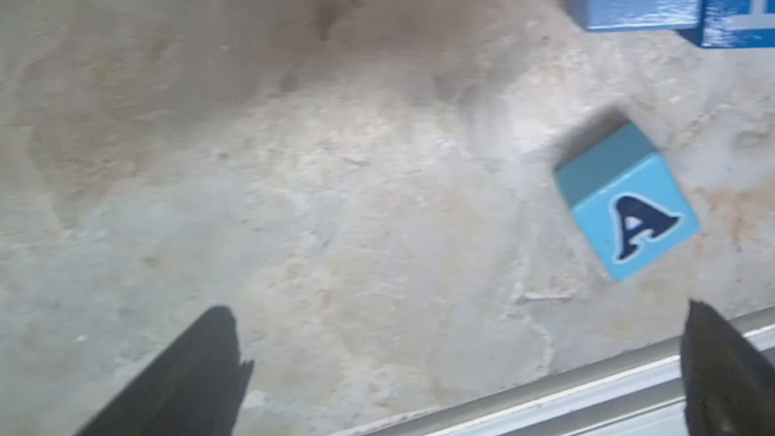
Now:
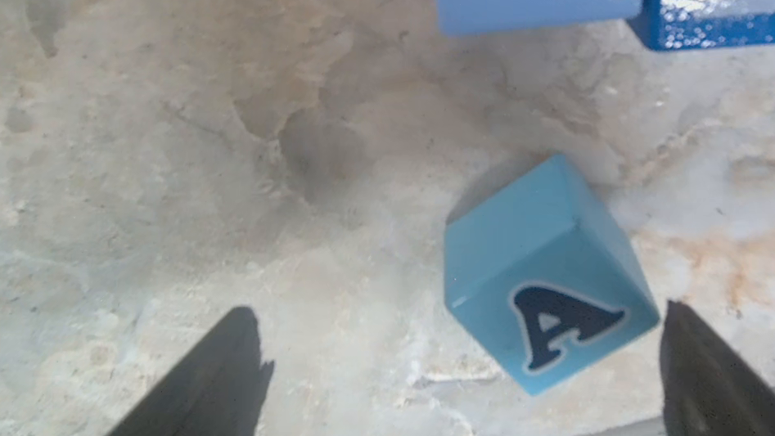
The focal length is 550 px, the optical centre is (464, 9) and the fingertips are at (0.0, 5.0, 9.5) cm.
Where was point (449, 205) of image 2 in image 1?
[558, 157]
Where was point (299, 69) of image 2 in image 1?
[477, 57]
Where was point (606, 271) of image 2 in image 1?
[670, 190]
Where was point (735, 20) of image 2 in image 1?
[746, 32]
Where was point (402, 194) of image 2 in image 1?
[528, 148]
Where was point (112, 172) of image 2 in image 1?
[340, 123]
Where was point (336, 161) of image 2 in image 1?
[490, 122]
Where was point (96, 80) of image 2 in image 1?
[347, 58]
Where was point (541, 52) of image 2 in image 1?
[626, 55]
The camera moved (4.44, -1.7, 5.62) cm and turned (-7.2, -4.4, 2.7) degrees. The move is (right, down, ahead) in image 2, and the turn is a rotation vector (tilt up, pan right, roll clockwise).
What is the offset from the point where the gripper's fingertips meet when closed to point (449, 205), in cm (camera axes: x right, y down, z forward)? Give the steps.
In image 1: (558, 157)
Lens distortion: small
Corrected for the turn = (558, 157) rotated by (7.2, 4.4, -2.7) degrees = (604, 81)
Parallax in x = 604 - 449 = 155 px
Pixels from centre = 604 - 464 = 140 px
Depth = (focal length * move right - pixels from centre * move ahead) / parallax = (550 * 4.44 - 140 * 5.62) / 155 = (2442 - 786.8) / 155 = 1655.2 / 155 = 10.7 cm
Right of the camera: about -0.3 cm
Down from the camera: about 3.5 cm
Offset = (right, down, depth) - fingertips = (-0.3, 3.5, 10.7) - (0.0, 5.0, 9.5) = (-0.3, -1.5, 1.2) cm
Would the fingertips close on that exact spot? no
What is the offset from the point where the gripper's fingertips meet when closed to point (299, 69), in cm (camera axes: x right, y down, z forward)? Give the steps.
In image 1: (477, 57)
Lens distortion: small
Corrected for the turn = (477, 57) rotated by (7.2, 4.4, -2.7) degrees = (520, -14)
Parallax in x = 520 - 299 = 221 px
Pixels from centre = 520 - 464 = 56 px
Depth = (focal length * move right - pixels from centre * move ahead) / parallax = (550 * 4.44 - 56 * 5.62) / 221 = (2442 - 314.72) / 221 = 2127.28 / 221 = 9.6 cm
Right of the camera = (x - centre x) * depth / focal length = (299 - 464) * 9.6 / 550 = -2.9 cm
Down from the camera = (y - centre y) * depth / focal length = (69 - 9) * 9.6 / 550 = 1.0 cm
Offset = (right, down, depth) - fingertips = (-2.9, 1.0, 9.6) - (0.0, 5.0, 9.5) = (-2.9, -4.0, 0.1) cm
Would the fingertips close on that exact spot? no
